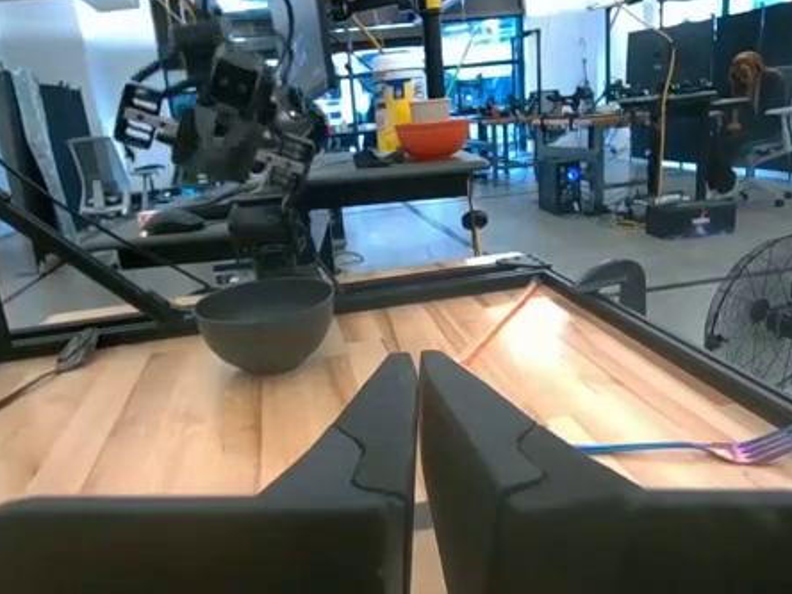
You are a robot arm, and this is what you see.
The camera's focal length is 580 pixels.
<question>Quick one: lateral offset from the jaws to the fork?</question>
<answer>Right by 270 mm.</answer>
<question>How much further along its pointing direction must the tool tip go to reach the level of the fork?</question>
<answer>239 mm.</answer>
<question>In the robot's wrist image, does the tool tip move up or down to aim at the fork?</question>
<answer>Down.</answer>
